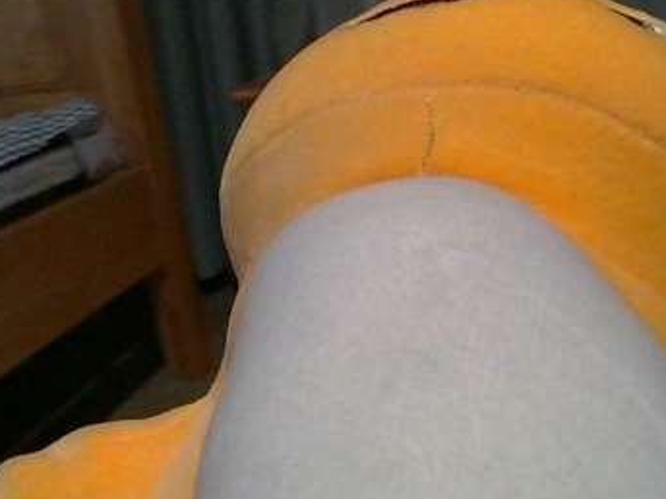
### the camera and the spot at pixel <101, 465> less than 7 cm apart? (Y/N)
N

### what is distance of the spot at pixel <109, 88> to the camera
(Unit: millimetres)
1137 mm

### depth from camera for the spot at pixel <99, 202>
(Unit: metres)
1.040 m

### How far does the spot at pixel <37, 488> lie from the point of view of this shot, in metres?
0.123 m

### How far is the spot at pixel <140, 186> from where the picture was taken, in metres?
1.116 m

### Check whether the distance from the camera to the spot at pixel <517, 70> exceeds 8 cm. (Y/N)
Y

